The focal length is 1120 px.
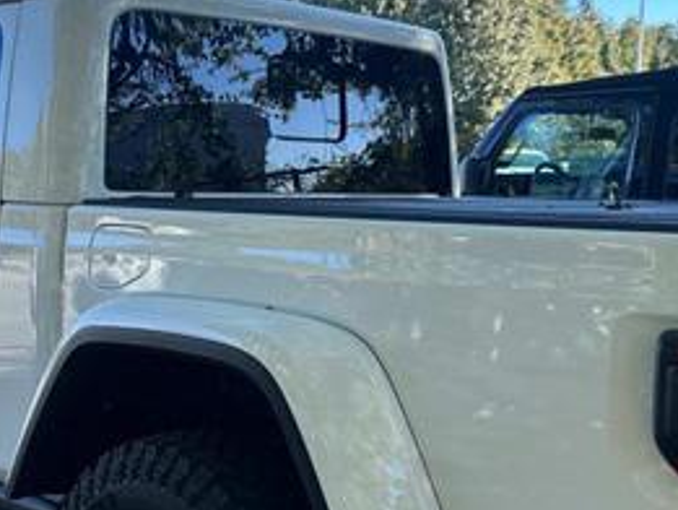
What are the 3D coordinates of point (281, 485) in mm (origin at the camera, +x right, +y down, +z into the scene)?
(-127, 511, 2463)

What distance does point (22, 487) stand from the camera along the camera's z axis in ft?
9.56

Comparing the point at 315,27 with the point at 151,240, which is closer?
the point at 151,240

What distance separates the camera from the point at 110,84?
3.06 m

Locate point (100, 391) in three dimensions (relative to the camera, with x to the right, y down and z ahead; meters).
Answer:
(-0.62, 0.35, 2.85)

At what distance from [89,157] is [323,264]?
994 millimetres

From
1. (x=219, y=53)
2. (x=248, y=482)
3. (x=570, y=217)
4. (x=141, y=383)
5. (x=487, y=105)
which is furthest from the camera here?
(x=487, y=105)

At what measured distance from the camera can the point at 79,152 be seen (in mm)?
2967

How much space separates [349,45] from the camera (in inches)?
153

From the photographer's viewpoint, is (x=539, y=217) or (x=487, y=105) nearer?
(x=539, y=217)

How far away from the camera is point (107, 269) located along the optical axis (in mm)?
2736

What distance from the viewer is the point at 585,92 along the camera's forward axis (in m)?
6.00

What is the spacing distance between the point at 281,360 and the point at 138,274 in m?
0.57

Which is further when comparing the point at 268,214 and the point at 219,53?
the point at 219,53

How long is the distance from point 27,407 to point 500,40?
30.4 m

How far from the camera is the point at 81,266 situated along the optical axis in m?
2.82

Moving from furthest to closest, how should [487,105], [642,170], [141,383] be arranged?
[487,105] > [642,170] > [141,383]

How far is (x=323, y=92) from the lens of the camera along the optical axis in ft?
12.4

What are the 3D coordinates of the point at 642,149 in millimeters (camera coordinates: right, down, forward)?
(1551, -536, 5735)

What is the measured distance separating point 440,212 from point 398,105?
74.0 inches

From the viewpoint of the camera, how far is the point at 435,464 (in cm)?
209

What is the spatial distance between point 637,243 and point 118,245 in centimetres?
135

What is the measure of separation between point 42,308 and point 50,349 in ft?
0.37
